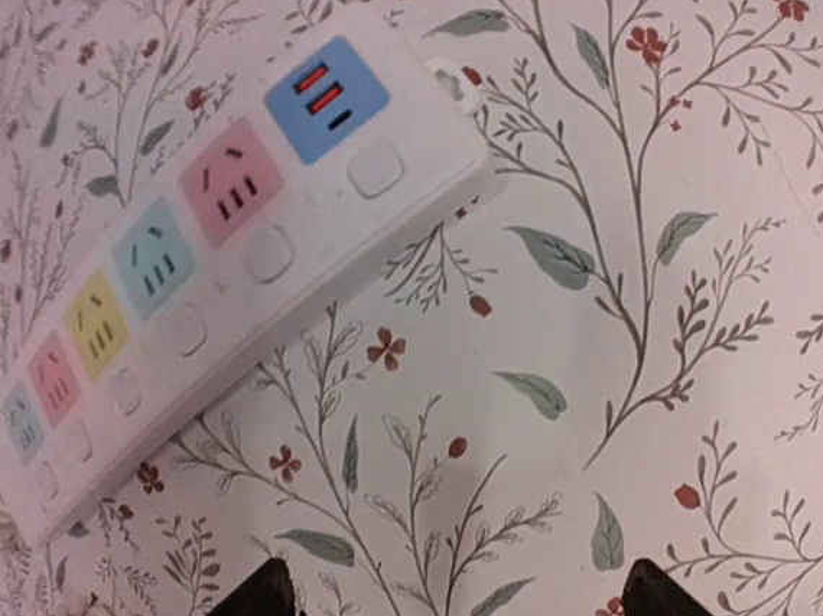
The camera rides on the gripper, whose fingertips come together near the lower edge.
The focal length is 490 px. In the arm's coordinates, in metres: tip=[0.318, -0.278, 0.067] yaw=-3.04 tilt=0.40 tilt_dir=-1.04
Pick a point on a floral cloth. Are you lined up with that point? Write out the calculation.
Floral cloth: pixel (656, 357)
Going straight down, the gripper lands at: (496, 472)
Gap right in the image ≈ 0.053 m
Gap up in the image ≈ 0.041 m
Image right, in the arm's axes = (cos(yaw), sin(yaw)) = (cos(-3.04), sin(-3.04)) = (-0.995, -0.101)
Image up, in the arm's axes = (-sin(yaw), cos(yaw)) = (0.101, -0.995)
Move = gap right × image right + gap up × image up = 0.053 × (-0.995, -0.101) + 0.041 × (0.101, -0.995) = (-0.049, -0.046) m
New position = tip + move = (0.318, -0.278) + (-0.049, -0.046) = (0.269, -0.324) m
Distance to move = √((-0.049)² + (-0.046)²) = 0.067 m
Lined up (within 0.02 m)? 0.067 ≥ 0.02, so no
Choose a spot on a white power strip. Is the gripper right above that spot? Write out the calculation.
White power strip: pixel (293, 199)
Going straight down, the gripper lands at: (496, 472)
Gap right in the image ≈ -0.060 m
Gap up in the image ≈ 0.091 m
Image right, in the arm's axes = (cos(yaw), sin(yaw)) = (cos(-3.04), sin(-3.04)) = (-0.995, -0.101)
Image up, in the arm's axes = (-sin(yaw), cos(yaw)) = (0.101, -0.995)
Move = gap right × image right + gap up × image up = -0.060 × (-0.995, -0.101) + 0.091 × (0.101, -0.995) = (0.069, -0.084) m
New position = tip + move = (0.318, -0.278) + (0.069, -0.084) = (0.387, -0.362) m
Distance to move = √(0.069² + (-0.084)²) = 0.109 m
Lined up (within 0.02 m)? 0.109 ≥ 0.02, so no
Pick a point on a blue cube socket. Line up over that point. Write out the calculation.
Blue cube socket: pixel (332, 94)
Going straight down, the gripper lands at: (496, 472)
Gap right in the image ≈ -0.049 m
Gap up in the image ≈ 0.125 m
Image right, in the arm's axes = (cos(yaw), sin(yaw)) = (cos(-3.04), sin(-3.04)) = (-0.995, -0.101)
Image up, in the arm's axes = (-sin(yaw), cos(yaw)) = (0.101, -0.995)
Move = gap right × image right + gap up × image up = -0.049 × (-0.995, -0.101) + 0.125 × (0.101, -0.995) = (0.061, -0.119) m
New position = tip + move = (0.318, -0.278) + (0.061, -0.119) = (0.379, -0.397) m
Distance to move = √(0.061² + (-0.119)²) = 0.134 m
Already lined up (within 0.02 m)? 0.134 ≥ 0.02, so no
